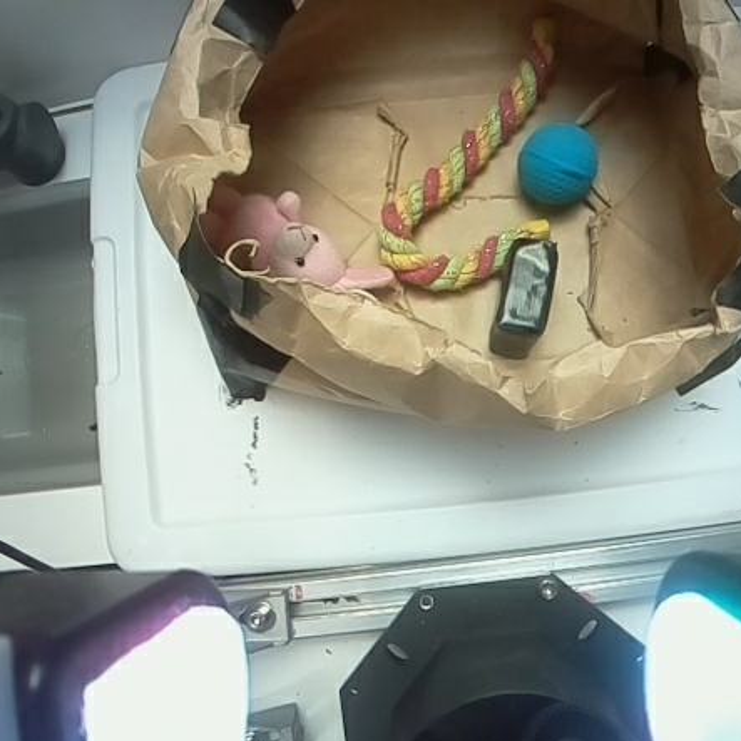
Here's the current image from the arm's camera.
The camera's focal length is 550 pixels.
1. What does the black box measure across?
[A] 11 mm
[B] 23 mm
B
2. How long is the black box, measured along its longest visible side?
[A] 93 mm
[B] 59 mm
B
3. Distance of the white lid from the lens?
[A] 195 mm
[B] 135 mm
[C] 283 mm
C
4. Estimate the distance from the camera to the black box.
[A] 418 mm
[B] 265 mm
B
